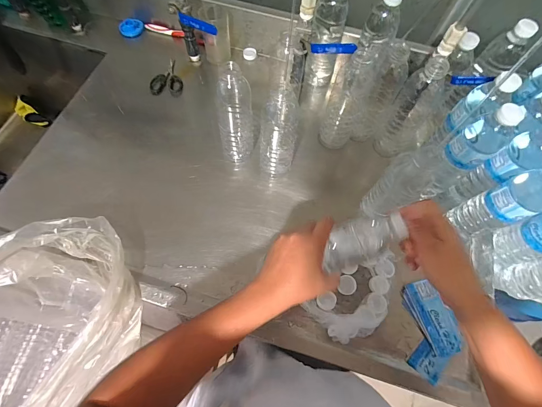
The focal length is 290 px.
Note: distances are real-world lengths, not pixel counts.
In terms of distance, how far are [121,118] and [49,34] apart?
0.350m

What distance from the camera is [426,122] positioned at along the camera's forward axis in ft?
2.155

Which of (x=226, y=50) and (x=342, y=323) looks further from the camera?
(x=226, y=50)

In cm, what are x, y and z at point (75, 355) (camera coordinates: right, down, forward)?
(-27.1, 21.0, 40.3)

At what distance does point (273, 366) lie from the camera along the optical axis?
418mm

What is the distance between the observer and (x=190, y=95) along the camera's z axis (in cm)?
68.0

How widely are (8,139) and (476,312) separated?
4.608 ft

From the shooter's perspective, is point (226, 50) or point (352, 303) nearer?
point (352, 303)

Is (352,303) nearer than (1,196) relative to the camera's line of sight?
Yes

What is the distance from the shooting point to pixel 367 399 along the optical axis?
1.083ft

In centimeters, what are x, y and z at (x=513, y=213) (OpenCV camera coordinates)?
(34.9, 1.5, 41.8)

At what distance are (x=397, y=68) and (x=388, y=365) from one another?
0.466 metres

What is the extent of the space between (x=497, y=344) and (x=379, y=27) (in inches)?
20.24

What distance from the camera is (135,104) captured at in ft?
2.159

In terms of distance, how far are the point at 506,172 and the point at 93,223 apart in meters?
0.655

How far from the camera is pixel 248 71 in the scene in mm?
708

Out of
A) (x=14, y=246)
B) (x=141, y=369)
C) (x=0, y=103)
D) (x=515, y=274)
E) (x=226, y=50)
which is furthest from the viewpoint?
(x=0, y=103)

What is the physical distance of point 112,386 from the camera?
0.945ft

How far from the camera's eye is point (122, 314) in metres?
0.445

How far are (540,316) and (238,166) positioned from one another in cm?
69.0

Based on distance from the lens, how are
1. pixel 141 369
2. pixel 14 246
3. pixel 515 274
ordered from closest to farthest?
1. pixel 141 369
2. pixel 14 246
3. pixel 515 274

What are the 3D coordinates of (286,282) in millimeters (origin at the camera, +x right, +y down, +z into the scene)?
(18, 92, 339)

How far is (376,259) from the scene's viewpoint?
0.503 m
